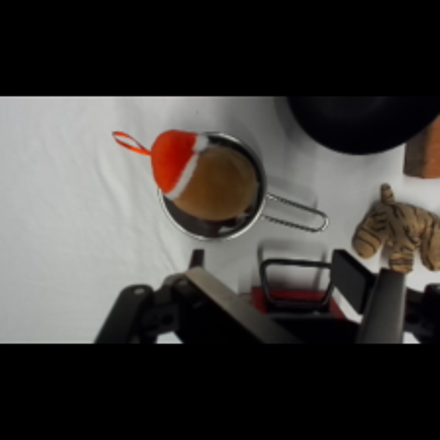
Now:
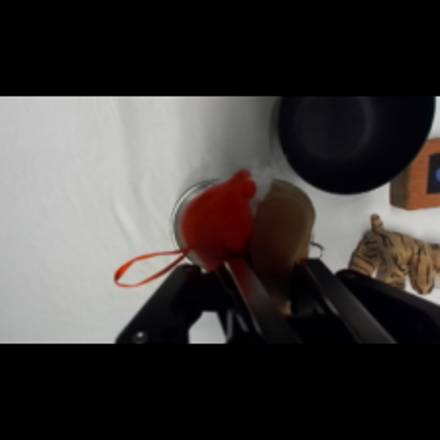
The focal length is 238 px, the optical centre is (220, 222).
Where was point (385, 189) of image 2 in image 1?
[400, 156]
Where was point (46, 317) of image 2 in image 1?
[27, 282]
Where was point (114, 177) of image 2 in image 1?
[99, 130]
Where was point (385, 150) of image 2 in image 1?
[406, 107]
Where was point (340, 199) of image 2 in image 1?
[349, 165]
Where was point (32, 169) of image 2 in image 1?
[6, 117]
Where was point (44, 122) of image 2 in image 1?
out of view
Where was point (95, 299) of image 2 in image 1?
[78, 265]
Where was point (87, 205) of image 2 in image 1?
[69, 161]
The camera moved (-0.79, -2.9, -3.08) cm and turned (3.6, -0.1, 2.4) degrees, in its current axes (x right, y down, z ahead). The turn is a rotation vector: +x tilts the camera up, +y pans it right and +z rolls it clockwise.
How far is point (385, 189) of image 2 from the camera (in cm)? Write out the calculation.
Same point in image 1: (400, 156)
Lens distortion: small
Corrected for the turn = (400, 156) rotated by (-3.6, 0.1, -2.4) degrees = (395, 164)
Shift in y = 164 - 189 = -25 px
Pixels from centre = 164 - 222 = -58 px
Depth = (focal length * move down - pixels from centre * move ahead) / shift = (238 * (-2.9) - (-58) * (-3.08)) / (-25) = (-690.2 - 178.64) / (-25) = -868.84 / (-25) = 34.8 cm
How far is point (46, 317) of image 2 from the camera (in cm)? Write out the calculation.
Same point in image 1: (27, 282)
Lens distortion: small
Corrected for the turn = (27, 282) rotated by (-3.6, 0.1, -2.4) degrees = (27, 306)
Shift in x = 27 - 46 = -19 px
Pixels from centre = 27 - 220 = -193 px
Depth = (focal length * move right - pixels from centre * move ahead) / shift = (238 * (-0.79) - (-193) * (-3.08)) / (-19) = (-188.02 - 594.44) / (-19) = -782.46 / (-19) = 41.2 cm
